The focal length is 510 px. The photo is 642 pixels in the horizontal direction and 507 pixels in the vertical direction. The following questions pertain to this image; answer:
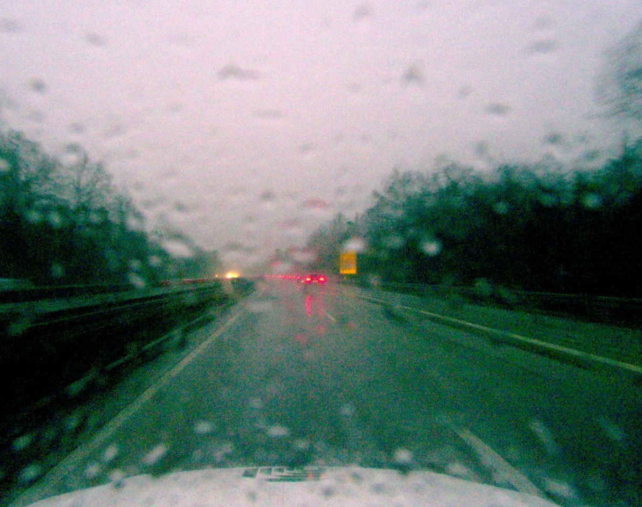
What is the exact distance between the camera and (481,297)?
1050 inches

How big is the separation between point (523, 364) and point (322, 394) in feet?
12.6

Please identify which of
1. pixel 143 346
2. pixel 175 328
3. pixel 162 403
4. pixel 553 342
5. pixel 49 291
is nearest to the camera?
pixel 162 403

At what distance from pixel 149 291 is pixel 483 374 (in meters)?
10.7

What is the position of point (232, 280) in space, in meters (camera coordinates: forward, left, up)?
(40.72, 7.32, -2.15)

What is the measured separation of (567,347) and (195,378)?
24.2 ft

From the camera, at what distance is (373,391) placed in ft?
21.6

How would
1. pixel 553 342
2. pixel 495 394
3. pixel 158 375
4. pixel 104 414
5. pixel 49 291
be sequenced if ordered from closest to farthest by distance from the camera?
pixel 104 414 < pixel 495 394 < pixel 158 375 < pixel 49 291 < pixel 553 342

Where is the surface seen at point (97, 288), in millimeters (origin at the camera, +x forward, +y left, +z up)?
(10207, 4650, -702)

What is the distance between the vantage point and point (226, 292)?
36394 mm

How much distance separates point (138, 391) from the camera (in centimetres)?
652

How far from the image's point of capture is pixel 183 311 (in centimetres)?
1853

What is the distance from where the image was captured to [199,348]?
1034cm

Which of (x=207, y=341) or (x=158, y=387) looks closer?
(x=158, y=387)

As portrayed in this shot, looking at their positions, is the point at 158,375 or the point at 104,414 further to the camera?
the point at 158,375

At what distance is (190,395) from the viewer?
634 cm

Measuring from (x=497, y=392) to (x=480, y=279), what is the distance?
20699 mm

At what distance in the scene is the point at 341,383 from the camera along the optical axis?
7.15 metres

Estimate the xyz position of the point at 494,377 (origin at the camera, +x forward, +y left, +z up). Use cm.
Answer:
(734, -238, -172)

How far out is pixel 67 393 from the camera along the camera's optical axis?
6.27 metres

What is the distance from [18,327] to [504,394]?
6.81 metres

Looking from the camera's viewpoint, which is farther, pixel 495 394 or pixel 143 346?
pixel 143 346

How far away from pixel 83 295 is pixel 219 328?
4910 mm
